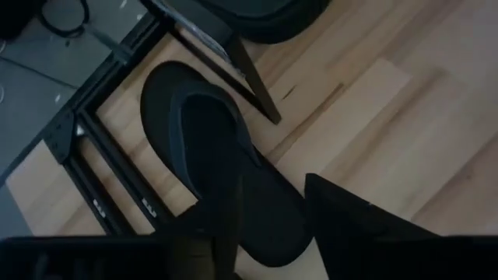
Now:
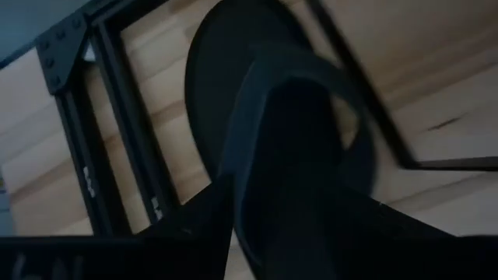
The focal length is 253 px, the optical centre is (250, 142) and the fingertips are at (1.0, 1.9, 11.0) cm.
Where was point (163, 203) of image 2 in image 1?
[149, 200]
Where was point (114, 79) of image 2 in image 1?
[100, 141]
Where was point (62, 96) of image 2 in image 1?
[68, 163]
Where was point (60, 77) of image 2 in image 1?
[63, 152]
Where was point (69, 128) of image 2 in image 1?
[78, 181]
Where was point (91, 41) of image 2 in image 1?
[79, 123]
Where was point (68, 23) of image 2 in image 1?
[61, 117]
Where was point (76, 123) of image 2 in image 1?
[82, 175]
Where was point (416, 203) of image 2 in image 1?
[282, 148]
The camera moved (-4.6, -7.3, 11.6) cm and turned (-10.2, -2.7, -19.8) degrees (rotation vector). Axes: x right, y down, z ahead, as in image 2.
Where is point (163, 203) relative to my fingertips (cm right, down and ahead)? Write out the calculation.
In image 1: (149, 200)
Lens distortion: small
Without the rotation = (149, 200) rotated by (10.2, 2.7, 19.8) degrees = (158, 120)
Shift in y = 120 - 203 = -83 px
Pixels from centre = 120 - 142 = -22 px
Depth = (focal length * move down - pixels from centre * move ahead) / shift = (253 * (-7.3) - (-22) * 11.6) / (-83) = (-1846.9 - (-255.2)) / (-83) = -1591.7 / (-83) = 19.2 cm
Right of the camera = (x - centre x) * depth / focal length = (163 - 250) * 19.2 / 253 = -6.6 cm
Down from the camera = (y - centre y) * depth / focal length = (203 - 142) * 19.2 / 253 = 4.6 cm
From the fingertips = (right, down, depth) - fingertips = (-6.6, 4.6, 19.2) - (1.0, 1.9, 11.0) = (-7.6, 2.7, 8.2) cm
Would closing now pinch that exact spot? no
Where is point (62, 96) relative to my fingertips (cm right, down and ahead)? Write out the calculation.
In image 1: (68, 163)
Lens distortion: small
Without the rotation = (68, 163) rotated by (10.2, 2.7, 19.8) degrees = (93, 58)
Shift in y = 58 - 96 = -38 px
Pixels from centre = 58 - 142 = -84 px
Depth = (focal length * move down - pixels from centre * move ahead) / shift = (253 * (-7.3) - (-84) * 11.6) / (-38) = (-1846.9 - (-974.4)) / (-38) = -872.5 / (-38) = 23.0 cm
Right of the camera ~ -17.3 cm
Down from the camera ~ -4.3 cm
From the fingertips = (right, down, depth) - fingertips = (-17.3, -4.3, 23.0) - (1.0, 1.9, 11.0) = (-18.3, -6.2, 12.0) cm
Would closing now pinch that exact spot? no
